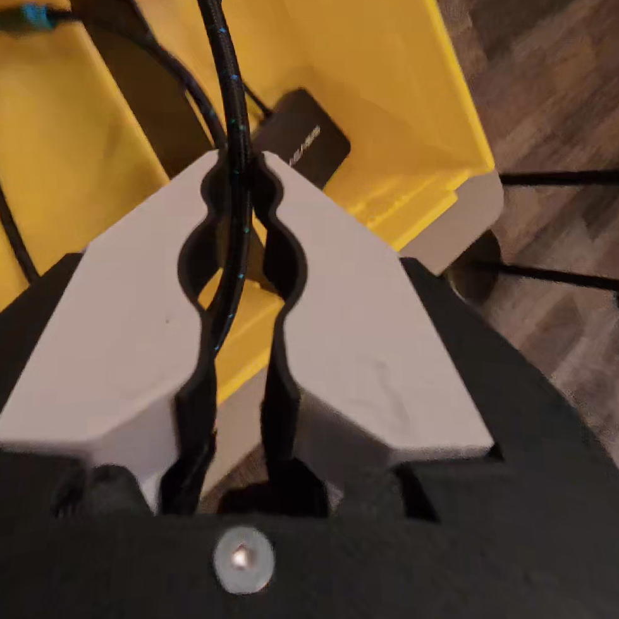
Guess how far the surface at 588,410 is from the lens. I'd estimate 199.7 cm.
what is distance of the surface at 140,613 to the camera About 5.1 cm from the camera.
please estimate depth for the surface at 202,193 Roughly 10.8 cm from the viewpoint.
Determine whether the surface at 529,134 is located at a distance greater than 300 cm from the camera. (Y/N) N
